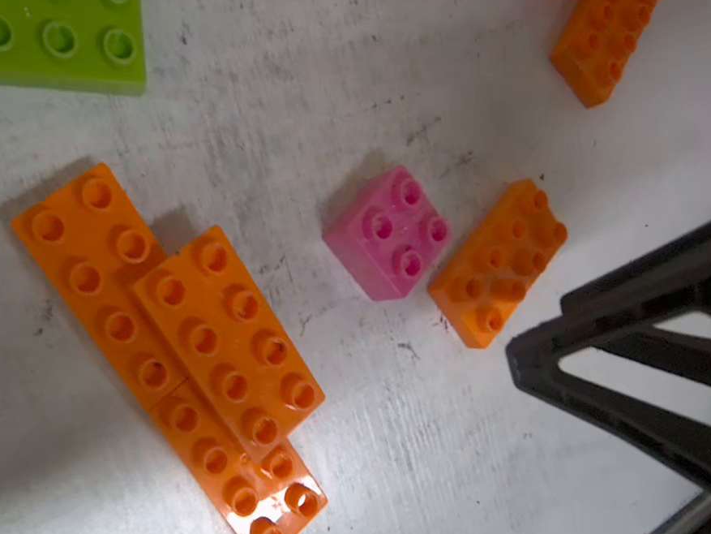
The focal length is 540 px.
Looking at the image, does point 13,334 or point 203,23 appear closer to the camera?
point 13,334

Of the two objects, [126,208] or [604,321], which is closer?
[126,208]

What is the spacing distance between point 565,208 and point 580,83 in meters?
0.051

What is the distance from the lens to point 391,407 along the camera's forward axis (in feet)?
0.678

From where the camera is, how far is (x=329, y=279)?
0.197 meters

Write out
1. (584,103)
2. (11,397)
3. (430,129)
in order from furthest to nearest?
1. (584,103)
2. (430,129)
3. (11,397)

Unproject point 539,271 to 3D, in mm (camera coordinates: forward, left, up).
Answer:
(235, -72, -4)

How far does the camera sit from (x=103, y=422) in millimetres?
152

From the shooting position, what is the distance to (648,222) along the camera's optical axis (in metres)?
0.292

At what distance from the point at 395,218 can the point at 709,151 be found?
0.215m

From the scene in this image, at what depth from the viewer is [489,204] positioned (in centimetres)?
23.9

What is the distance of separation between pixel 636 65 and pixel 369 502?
9.13 inches

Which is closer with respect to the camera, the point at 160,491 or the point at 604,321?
the point at 160,491

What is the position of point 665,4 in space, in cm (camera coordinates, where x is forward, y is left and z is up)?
(30.9, -14.7, 11.7)

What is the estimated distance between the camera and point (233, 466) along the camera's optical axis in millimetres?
159

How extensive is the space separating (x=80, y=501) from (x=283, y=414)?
66 millimetres

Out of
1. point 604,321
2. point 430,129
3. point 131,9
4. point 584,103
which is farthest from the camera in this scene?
point 584,103

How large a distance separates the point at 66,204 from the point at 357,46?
12.0 centimetres

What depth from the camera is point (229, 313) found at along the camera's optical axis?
0.509 feet

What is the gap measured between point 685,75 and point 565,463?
7.65 inches

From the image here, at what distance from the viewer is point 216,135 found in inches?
7.09

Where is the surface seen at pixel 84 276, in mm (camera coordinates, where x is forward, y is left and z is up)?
(144, 76, -3)

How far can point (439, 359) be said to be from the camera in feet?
0.722
